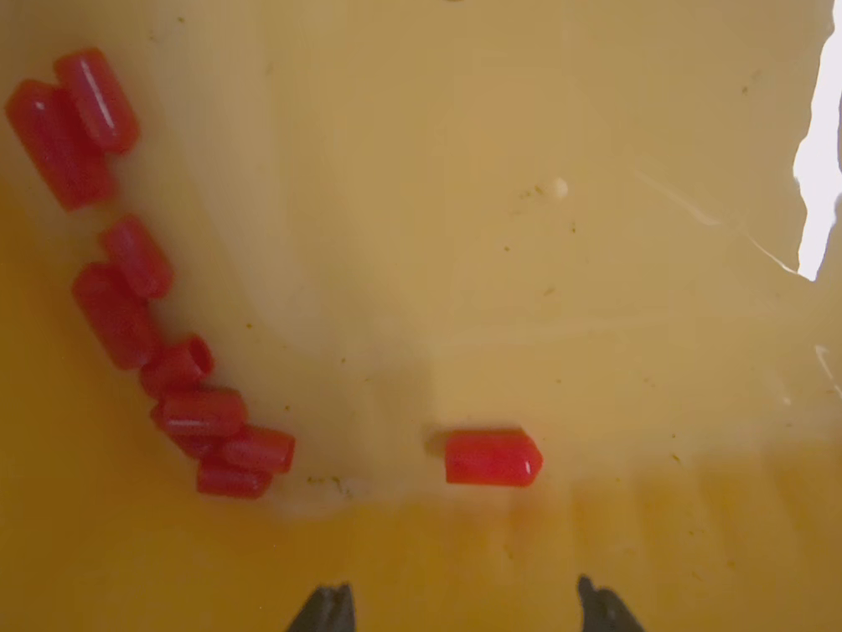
fingertip distance (the storage box @ (493, 13)): 9.6 centimeters.
